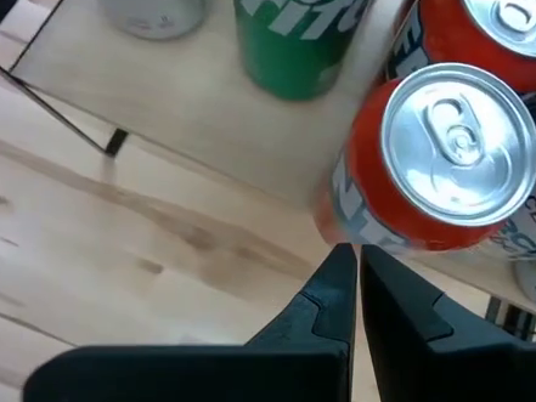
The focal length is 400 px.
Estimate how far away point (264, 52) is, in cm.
20.0
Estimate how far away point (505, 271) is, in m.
0.24
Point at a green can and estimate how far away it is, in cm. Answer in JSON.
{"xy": [299, 17], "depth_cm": 16.3}
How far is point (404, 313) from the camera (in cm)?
6.7
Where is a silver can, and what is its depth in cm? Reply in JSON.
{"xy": [156, 10], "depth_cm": 21.2}
